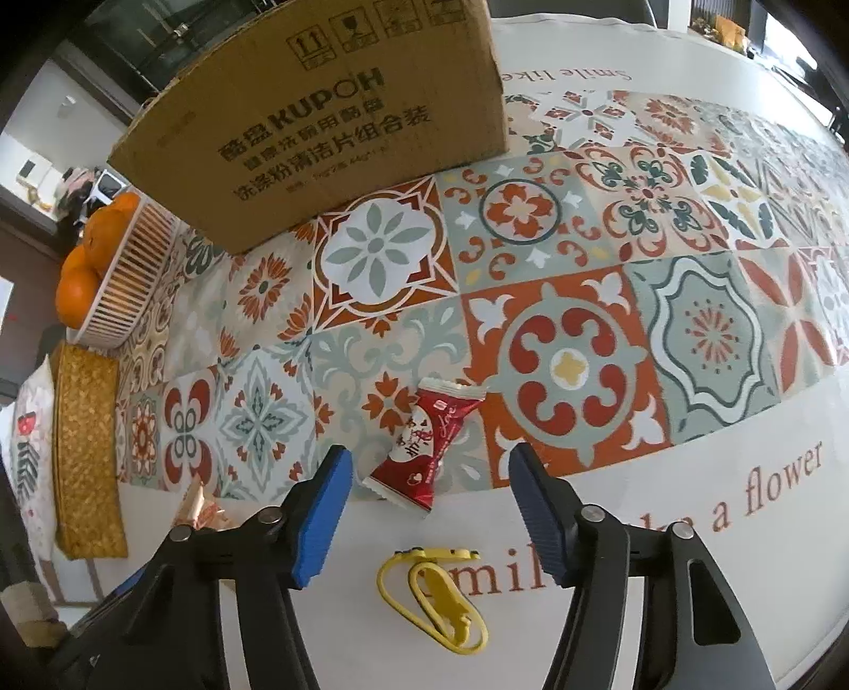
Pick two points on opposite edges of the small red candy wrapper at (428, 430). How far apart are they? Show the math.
Physical span ≈ 6.4 cm
Opposite edges: (393, 502), (452, 382)
Span in the image = √((452 − 393)² + (502 − 382)²) = 134 px
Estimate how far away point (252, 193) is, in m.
0.17
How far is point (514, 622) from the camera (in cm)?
12.3
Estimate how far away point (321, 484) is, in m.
0.09
